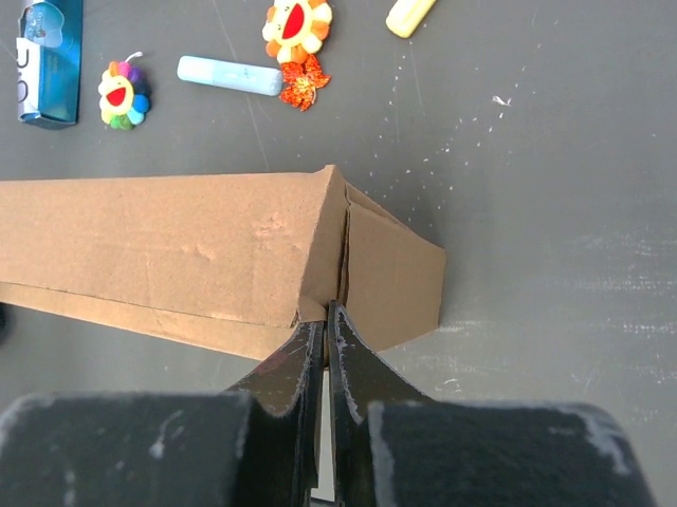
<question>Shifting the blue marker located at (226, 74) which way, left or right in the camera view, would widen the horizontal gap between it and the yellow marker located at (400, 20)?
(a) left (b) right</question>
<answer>(a)</answer>
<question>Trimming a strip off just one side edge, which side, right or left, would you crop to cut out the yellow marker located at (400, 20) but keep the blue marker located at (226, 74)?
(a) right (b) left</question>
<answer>(a)</answer>
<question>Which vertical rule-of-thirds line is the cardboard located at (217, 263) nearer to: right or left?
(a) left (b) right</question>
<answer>(a)</answer>
